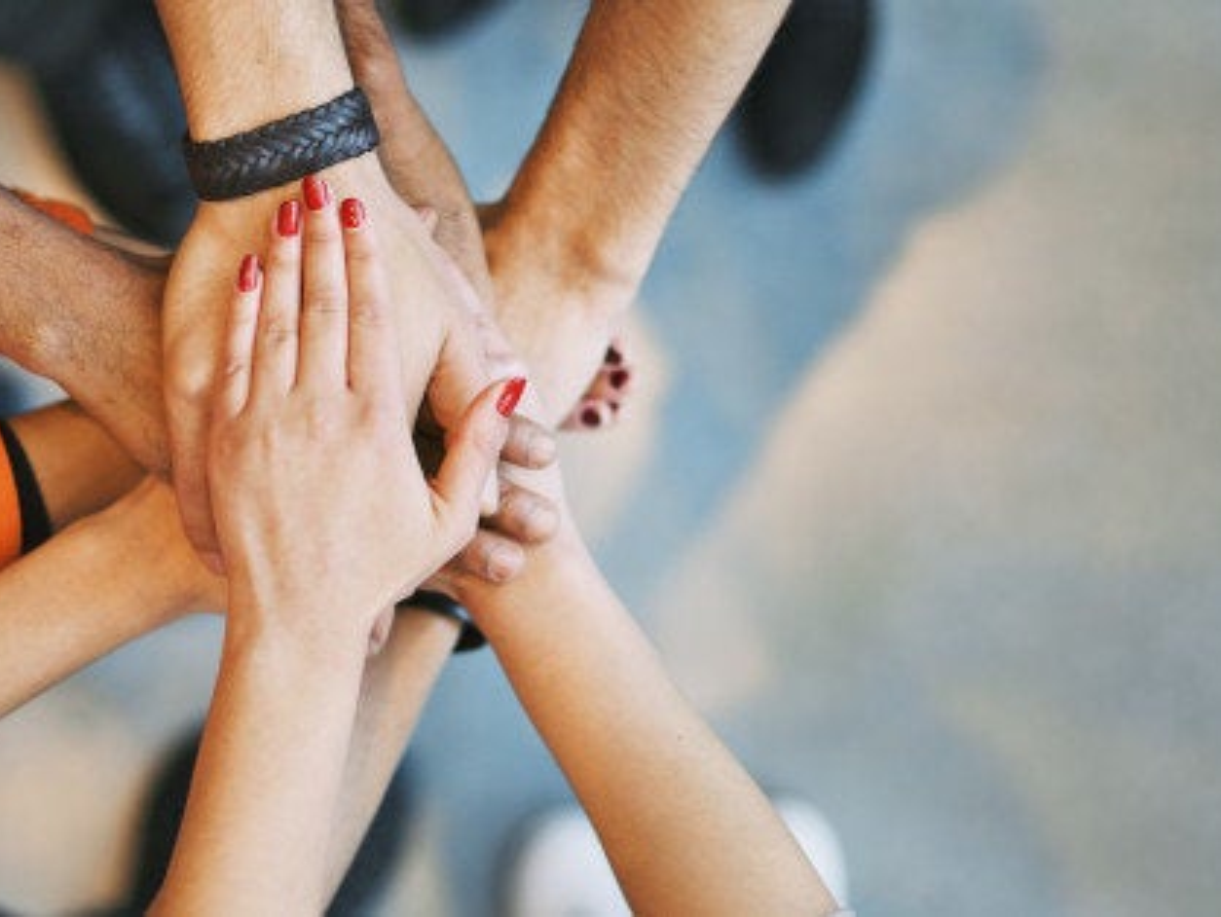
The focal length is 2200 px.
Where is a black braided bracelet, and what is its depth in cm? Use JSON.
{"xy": [281, 150], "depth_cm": 79.2}
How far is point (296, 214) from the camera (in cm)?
78.2
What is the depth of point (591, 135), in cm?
88.1
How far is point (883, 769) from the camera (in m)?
1.036
